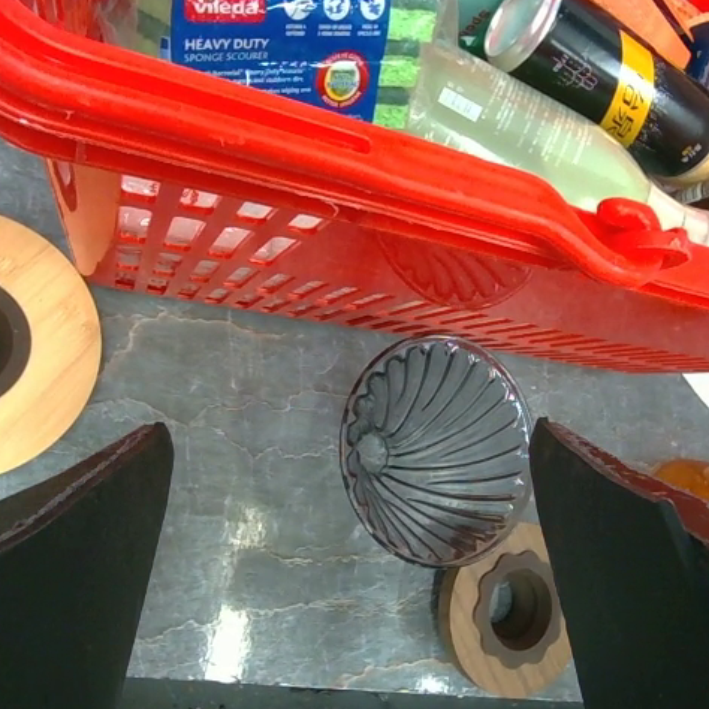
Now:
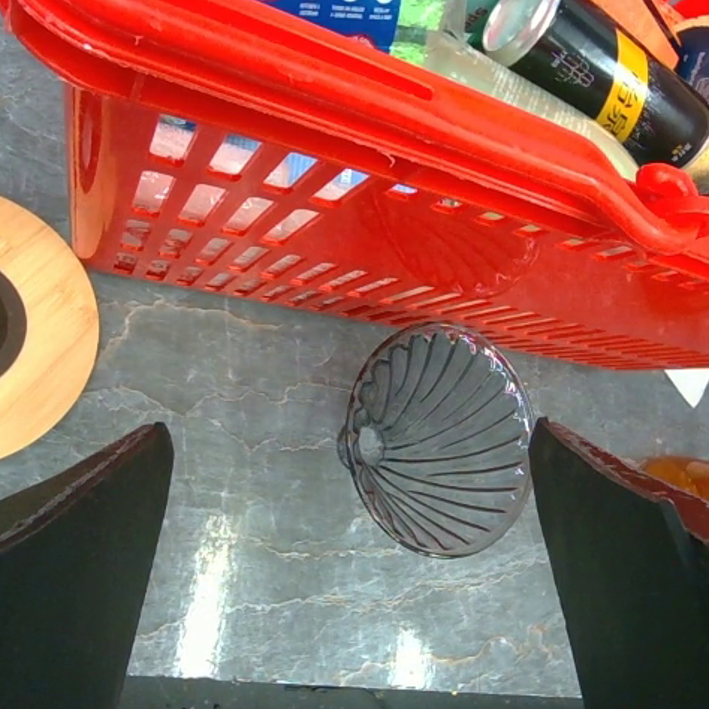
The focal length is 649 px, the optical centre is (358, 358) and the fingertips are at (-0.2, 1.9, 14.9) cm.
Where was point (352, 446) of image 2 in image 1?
[345, 458]
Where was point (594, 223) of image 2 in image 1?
[552, 258]
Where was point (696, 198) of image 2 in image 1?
[657, 232]
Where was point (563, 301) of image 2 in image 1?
[559, 313]
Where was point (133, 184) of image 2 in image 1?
[114, 216]
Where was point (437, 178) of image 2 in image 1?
[387, 221]
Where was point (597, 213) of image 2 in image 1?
[552, 249]
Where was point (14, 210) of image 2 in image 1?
[18, 230]
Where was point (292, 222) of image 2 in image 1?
[274, 246]
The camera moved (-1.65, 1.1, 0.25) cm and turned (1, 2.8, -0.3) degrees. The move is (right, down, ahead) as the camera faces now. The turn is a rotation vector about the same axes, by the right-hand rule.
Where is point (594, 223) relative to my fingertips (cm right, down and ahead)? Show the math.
In image 1: (552, 258)
Lens distortion: small
Without the rotation = (552, 258) rotated by (-1, -2.8, 0.3) degrees = (518, 272)
Parallax in x = 518 - 594 = -76 px
Pixels from centre = 518 - 358 = 160 px
Depth = (focal length × move right - pixels from centre × move ahead) / parallax = (649 × (-1.65) - 160 × 0.25) / (-76) = (-1070.85 - 40) / (-76) = -1110.85 / (-76) = 14.6 cm
Right of the camera = (x - centre x) × depth / focal length = (594 - 358) × 14.6 / 649 = 5.3 cm
Down from the camera = (y - centre y) × depth / focal length = (223 - 358) × 14.6 / 649 = -3.0 cm
From the fingertips = (right, down, depth) - fingertips = (5.3, -3.0, 14.6) - (-0.2, 1.9, 14.9) = (5.5, -4.9, -0.3) cm
Would the fingertips close on that exact spot? no
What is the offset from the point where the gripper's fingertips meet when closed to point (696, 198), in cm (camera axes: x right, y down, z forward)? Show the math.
In image 1: (657, 232)
Lens distortion: small
Without the rotation = (657, 232) rotated by (-1, -2.8, 0.3) degrees = (619, 248)
Parallax in x = 619 - 696 = -77 px
Pixels from centre = 619 - 358 = 261 px
Depth = (focal length × move right - pixels from centre × move ahead) / parallax = (649 × (-1.65) - 261 × 0.25) / (-77) = (-1070.85 - 65.25) / (-77) = -1136.1 / (-77) = 14.8 cm
Right of the camera = (x - centre x) × depth / focal length = (696 - 358) × 14.8 / 649 = 7.7 cm
Down from the camera = (y - centre y) × depth / focal length = (198 - 358) × 14.8 / 649 = -3.6 cm
From the fingertips = (right, down, depth) - fingertips = (7.7, -3.6, 14.8) - (-0.2, 1.9, 14.9) = (7.9, -5.5, -0.1) cm
Would the fingertips close on that exact spot? no
